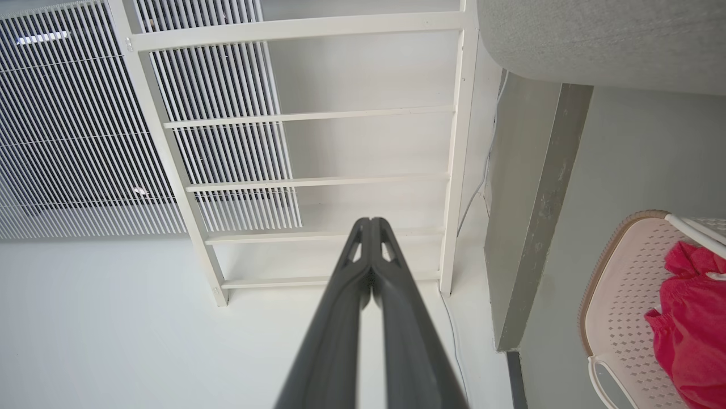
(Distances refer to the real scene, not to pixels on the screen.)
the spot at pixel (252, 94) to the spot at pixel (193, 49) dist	185 millimeters
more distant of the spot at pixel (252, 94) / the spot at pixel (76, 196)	the spot at pixel (76, 196)
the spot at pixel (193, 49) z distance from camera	728 millimeters
